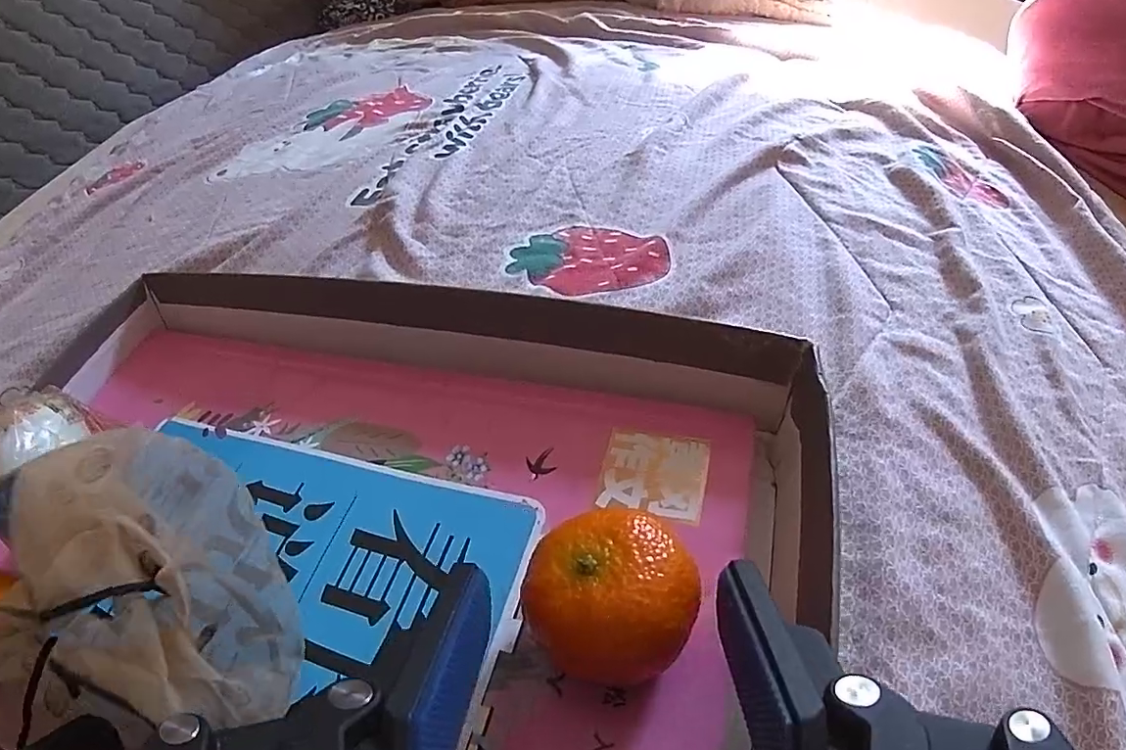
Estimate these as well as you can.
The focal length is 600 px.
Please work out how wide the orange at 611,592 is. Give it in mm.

approximately 37 mm

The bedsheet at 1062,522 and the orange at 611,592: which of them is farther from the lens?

the bedsheet

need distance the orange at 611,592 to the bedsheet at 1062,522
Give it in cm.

approximately 15.7 cm

